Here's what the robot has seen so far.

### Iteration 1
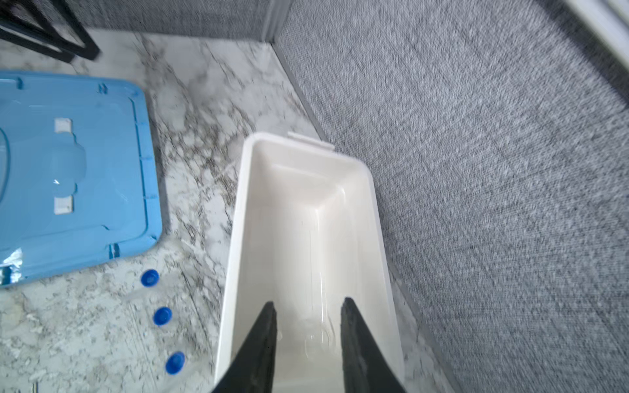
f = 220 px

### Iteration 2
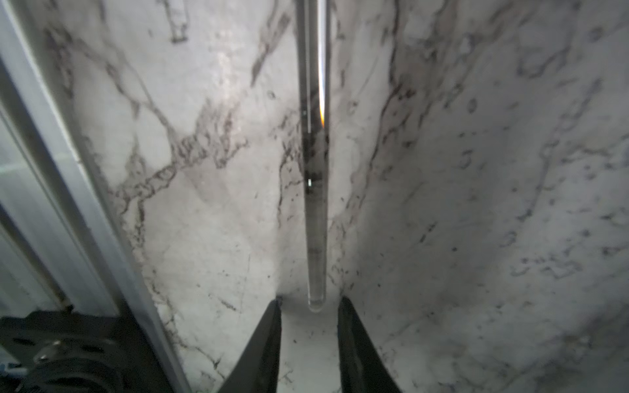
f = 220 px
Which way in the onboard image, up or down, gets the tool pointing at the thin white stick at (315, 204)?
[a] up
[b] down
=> [a] up
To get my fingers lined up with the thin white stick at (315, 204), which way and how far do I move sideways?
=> Right by 4 mm.
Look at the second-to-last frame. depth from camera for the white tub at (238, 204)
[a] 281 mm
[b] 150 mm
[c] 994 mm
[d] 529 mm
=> [a] 281 mm
